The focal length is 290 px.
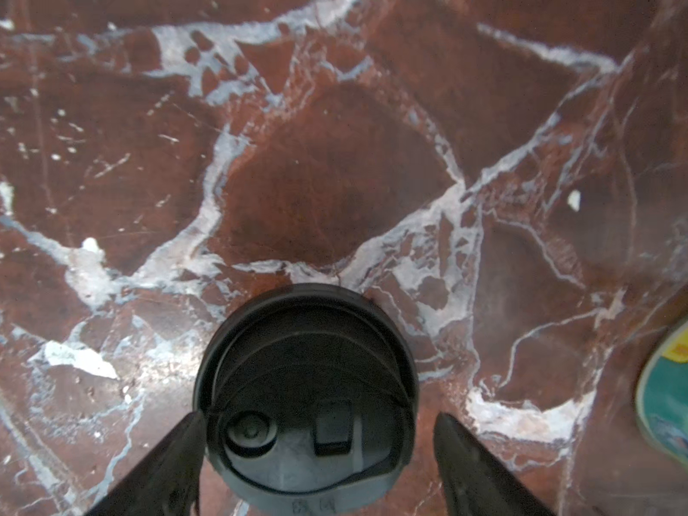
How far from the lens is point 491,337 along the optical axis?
13.1 centimetres

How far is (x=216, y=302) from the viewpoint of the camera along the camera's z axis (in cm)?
10.7

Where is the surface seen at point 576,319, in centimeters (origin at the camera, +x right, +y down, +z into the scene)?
(10.1, 2.5, 13.7)

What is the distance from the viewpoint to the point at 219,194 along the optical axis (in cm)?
10.0

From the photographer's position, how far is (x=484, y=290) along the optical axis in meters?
0.126

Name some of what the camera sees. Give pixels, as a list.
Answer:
- loose black lid (307,358)

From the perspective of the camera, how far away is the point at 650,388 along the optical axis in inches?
5.65

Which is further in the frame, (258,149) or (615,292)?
(615,292)

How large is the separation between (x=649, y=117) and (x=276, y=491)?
194 millimetres

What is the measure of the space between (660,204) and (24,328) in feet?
0.835

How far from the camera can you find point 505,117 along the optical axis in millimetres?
115

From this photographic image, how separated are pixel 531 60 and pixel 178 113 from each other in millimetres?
127

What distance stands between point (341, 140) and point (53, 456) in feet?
0.530

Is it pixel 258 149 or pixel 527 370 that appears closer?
pixel 258 149

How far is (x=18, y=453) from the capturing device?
0.102 m

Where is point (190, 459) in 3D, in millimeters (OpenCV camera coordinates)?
(-44, 54, 79)

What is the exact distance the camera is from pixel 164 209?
98 mm
